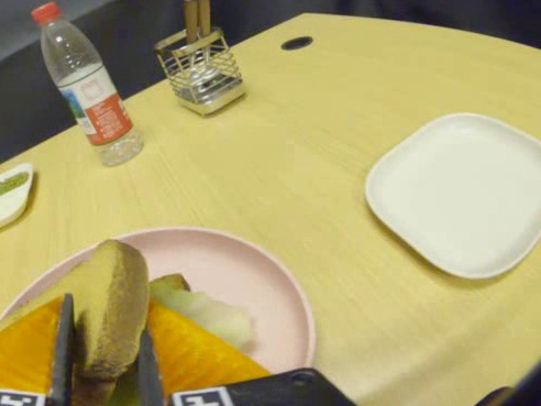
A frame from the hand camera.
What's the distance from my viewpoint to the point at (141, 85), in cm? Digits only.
72.8
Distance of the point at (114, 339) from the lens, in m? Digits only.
0.102
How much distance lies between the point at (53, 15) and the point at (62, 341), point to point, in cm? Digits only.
37.9
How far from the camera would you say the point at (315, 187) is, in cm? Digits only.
29.3
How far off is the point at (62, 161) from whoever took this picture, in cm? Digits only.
46.6
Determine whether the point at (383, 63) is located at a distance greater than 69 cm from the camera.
no
